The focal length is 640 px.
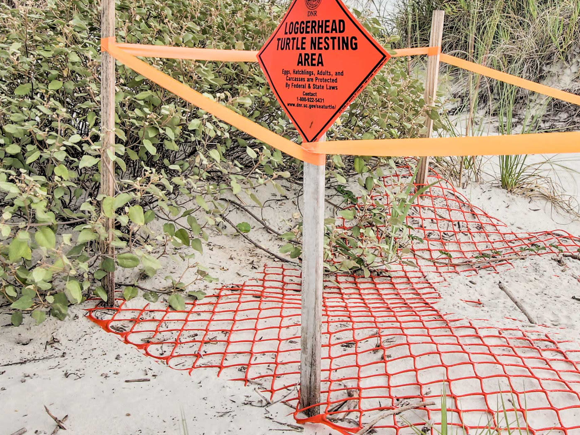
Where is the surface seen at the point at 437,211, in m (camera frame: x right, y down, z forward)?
(1.00, -0.04, 4.22)

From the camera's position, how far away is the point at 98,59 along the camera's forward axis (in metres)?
3.01

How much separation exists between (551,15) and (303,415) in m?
4.89

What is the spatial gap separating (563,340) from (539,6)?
420 cm

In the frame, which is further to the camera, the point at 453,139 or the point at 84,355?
the point at 84,355

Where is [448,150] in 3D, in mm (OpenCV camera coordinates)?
(442, -185, 1733)

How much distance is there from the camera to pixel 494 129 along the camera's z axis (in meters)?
5.47

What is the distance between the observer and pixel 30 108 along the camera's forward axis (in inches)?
114

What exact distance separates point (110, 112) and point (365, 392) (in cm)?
151

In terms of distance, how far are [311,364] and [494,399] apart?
26.3 inches

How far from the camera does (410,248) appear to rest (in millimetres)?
3760

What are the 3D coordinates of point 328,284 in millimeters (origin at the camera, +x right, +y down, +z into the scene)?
(225, 361, 3487)

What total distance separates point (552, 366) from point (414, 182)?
1.85 metres

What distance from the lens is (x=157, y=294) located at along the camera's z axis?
2750mm

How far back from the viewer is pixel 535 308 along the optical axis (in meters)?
3.03

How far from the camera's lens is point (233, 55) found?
112 inches

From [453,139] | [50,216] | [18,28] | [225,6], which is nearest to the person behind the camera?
[453,139]

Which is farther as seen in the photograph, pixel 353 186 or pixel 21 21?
pixel 353 186

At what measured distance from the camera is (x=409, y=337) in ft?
8.63

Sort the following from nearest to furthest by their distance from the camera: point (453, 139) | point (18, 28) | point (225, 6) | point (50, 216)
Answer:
point (453, 139), point (50, 216), point (18, 28), point (225, 6)

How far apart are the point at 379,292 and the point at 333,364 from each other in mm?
858

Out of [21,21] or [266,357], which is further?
[21,21]

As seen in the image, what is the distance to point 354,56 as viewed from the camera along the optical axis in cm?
188
